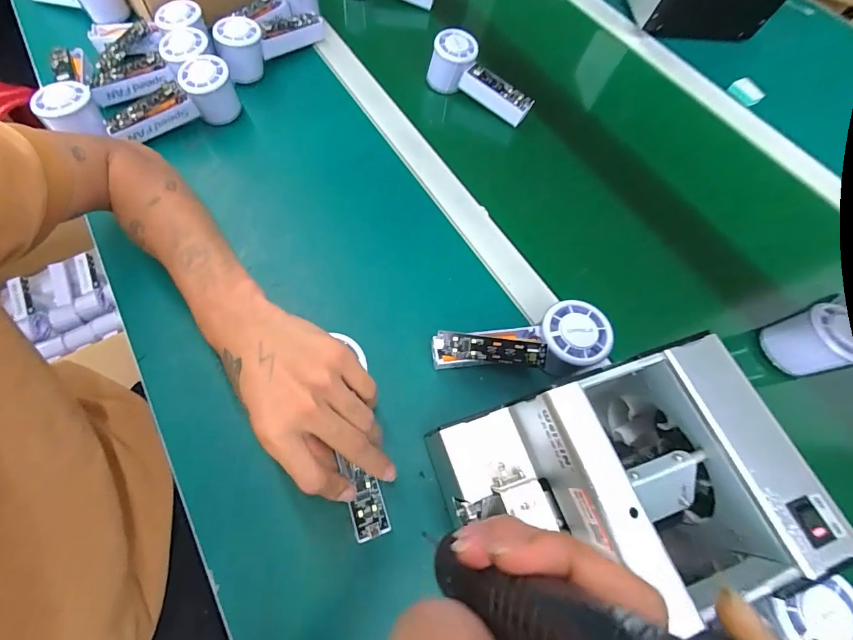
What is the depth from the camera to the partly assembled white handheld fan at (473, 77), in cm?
53.8
